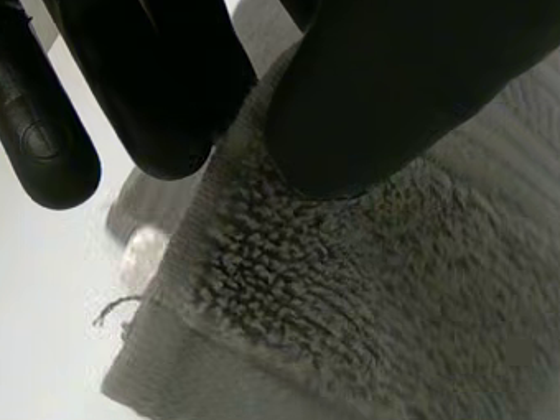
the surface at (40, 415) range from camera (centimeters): 37.2
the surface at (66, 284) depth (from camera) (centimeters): 42.0
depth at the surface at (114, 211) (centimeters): 41.8
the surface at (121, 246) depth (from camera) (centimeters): 39.8
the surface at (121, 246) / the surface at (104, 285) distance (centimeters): 2.6
